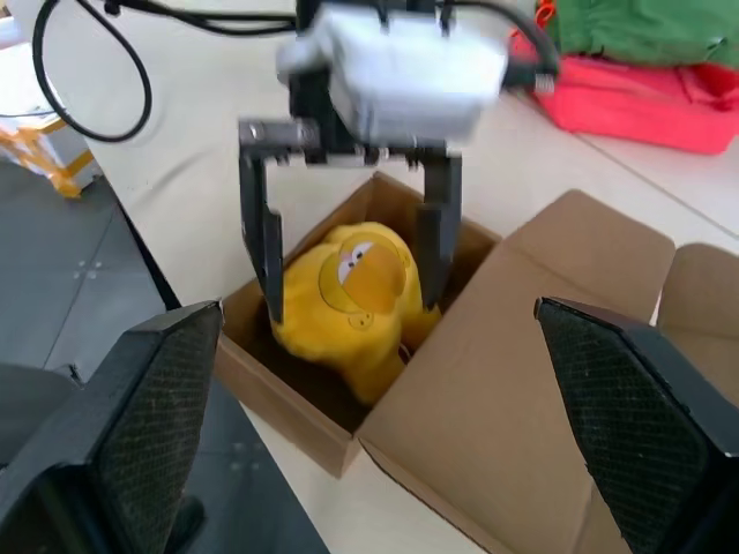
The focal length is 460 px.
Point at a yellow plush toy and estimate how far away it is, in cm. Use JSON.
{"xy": [352, 306], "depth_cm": 22.6}
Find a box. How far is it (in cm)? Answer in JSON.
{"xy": [470, 433], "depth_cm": 17.2}
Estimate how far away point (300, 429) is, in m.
0.21
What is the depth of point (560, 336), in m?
0.09
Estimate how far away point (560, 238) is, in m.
0.25
